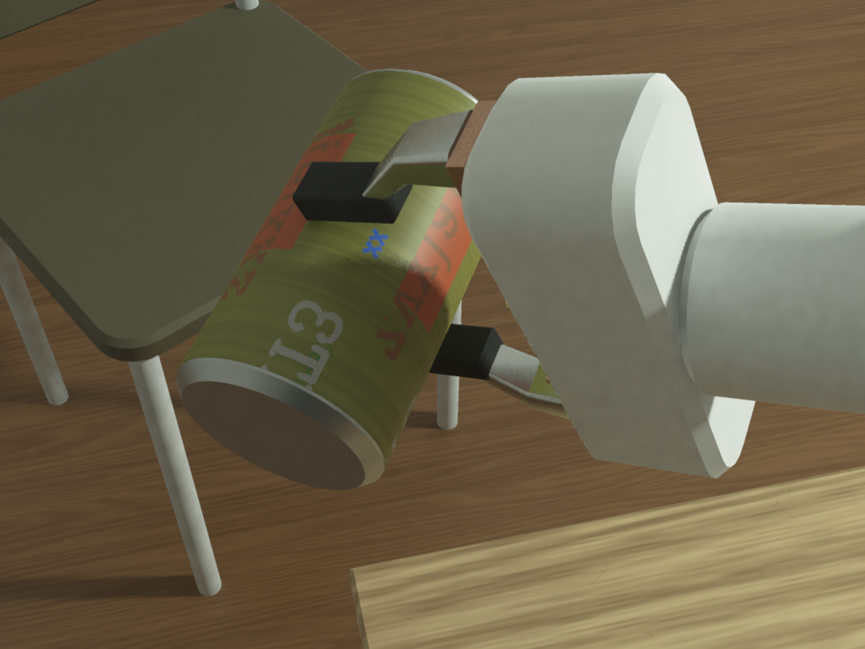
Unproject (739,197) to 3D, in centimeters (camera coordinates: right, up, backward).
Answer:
(50.3, 20.7, -180.9)

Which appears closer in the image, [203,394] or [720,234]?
[720,234]

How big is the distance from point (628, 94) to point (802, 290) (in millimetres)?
60

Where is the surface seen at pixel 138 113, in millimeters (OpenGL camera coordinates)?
(-320, 229, -1204)

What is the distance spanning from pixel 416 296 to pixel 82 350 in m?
1.359

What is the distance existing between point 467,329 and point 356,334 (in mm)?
66

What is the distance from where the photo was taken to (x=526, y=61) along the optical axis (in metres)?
2.065

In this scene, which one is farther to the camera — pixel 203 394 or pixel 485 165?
pixel 203 394

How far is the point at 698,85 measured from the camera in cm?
201.7

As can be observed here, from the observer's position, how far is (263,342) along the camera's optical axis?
0.297 m

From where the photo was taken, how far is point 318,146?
1.123ft

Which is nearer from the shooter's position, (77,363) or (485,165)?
(485,165)

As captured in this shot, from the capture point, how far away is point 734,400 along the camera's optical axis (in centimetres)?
31.7

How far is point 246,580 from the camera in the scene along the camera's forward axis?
4.386ft

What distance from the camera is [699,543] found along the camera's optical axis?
0.640 metres

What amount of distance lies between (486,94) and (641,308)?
5.861 feet

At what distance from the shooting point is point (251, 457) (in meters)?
0.339
